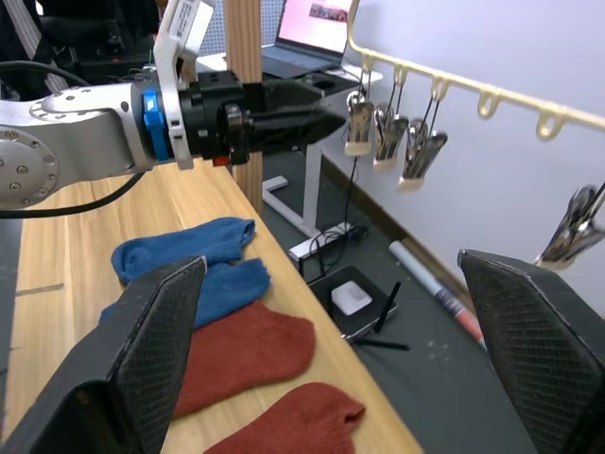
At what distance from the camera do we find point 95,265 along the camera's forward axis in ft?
1.454

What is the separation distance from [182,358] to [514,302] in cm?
7.6

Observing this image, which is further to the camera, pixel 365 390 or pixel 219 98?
pixel 365 390

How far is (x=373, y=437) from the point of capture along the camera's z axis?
0.300m

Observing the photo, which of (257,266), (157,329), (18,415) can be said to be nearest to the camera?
(157,329)

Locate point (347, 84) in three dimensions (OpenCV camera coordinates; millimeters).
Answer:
(122, -414, 1094)

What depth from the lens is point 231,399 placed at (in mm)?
321

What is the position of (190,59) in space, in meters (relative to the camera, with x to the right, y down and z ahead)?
(-0.078, -0.111, 0.245)

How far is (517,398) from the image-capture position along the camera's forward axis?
78mm

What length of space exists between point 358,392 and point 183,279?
29.2cm

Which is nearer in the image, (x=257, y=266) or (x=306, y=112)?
(x=306, y=112)

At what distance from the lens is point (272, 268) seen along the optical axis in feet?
1.470

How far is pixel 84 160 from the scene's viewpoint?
9.45 inches

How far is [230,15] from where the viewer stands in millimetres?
473

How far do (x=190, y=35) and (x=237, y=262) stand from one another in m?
0.276

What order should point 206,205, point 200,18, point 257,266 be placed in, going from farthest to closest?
point 206,205
point 257,266
point 200,18

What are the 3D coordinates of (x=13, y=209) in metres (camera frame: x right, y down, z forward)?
(-0.197, -0.010, 0.244)

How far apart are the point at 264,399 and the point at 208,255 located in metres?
0.185

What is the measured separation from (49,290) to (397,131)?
16.02 inches

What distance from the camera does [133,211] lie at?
1.745 feet

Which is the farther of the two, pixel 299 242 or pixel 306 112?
pixel 299 242

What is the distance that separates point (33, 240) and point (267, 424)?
39.3 cm

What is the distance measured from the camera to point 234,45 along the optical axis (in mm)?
495
